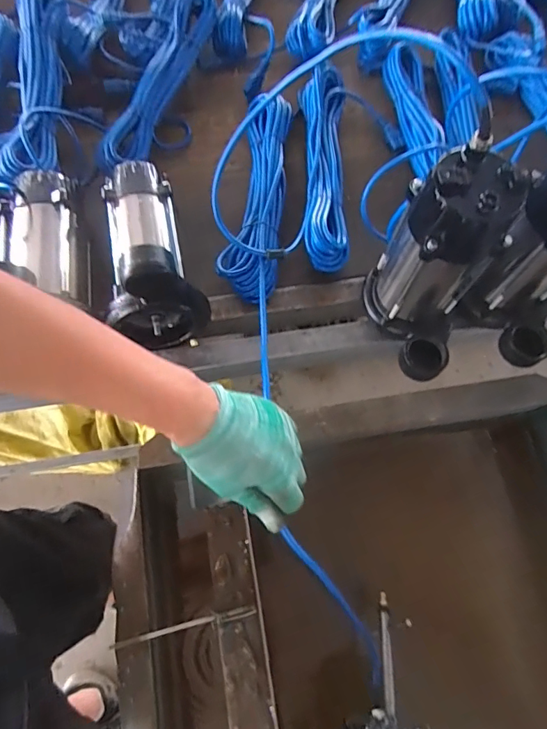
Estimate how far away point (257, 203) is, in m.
0.61
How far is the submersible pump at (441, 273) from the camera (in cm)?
48.4
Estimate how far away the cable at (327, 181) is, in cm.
64.8
